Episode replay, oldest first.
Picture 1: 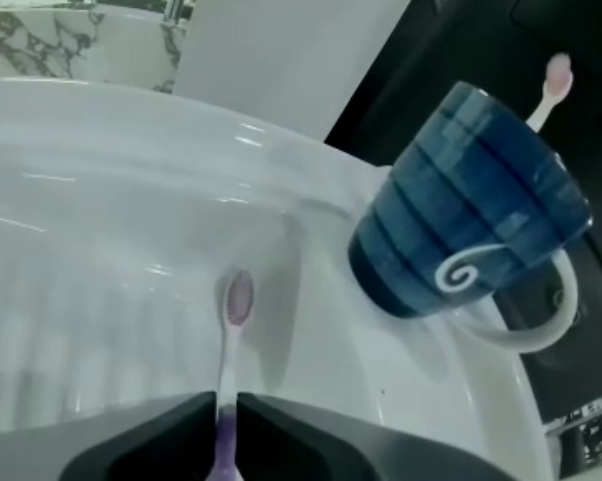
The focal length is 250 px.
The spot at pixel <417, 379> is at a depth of 11 cm.
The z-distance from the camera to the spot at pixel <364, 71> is 34 cm.
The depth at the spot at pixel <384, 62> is 38 cm.
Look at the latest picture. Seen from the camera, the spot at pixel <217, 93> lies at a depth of 30 cm.
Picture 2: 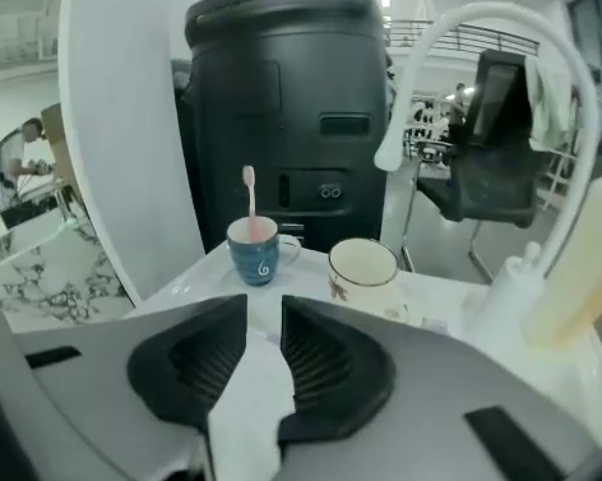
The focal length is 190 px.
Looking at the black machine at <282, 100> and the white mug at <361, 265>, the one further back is the black machine.
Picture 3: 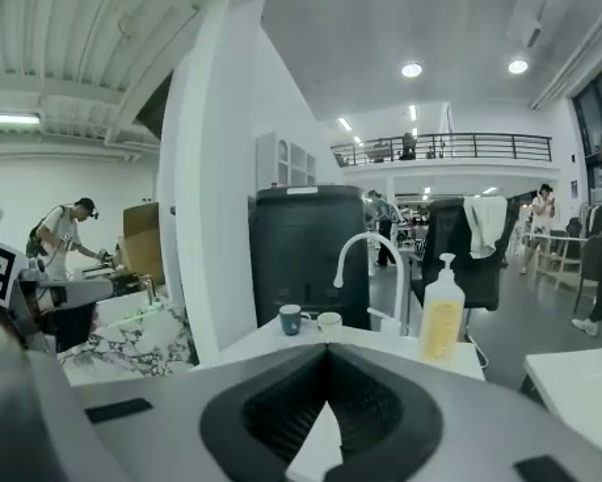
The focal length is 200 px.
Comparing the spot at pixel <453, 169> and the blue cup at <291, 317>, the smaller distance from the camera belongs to the blue cup at <291, 317>.
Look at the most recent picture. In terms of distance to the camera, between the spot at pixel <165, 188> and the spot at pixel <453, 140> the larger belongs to the spot at pixel <453, 140>.
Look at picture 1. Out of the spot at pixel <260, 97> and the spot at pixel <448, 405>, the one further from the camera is the spot at pixel <260, 97>.
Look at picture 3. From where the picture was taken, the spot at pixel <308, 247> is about 88 cm away.
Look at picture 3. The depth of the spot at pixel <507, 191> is 372 cm.
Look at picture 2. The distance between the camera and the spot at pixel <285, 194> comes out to 48 cm.
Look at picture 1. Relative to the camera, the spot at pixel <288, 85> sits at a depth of 32 cm.
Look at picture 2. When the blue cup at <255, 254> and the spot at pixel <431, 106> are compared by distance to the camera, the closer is the blue cup at <255, 254>.
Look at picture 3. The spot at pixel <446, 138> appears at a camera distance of 434 cm.
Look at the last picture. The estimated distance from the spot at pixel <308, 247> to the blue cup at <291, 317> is 33 cm.
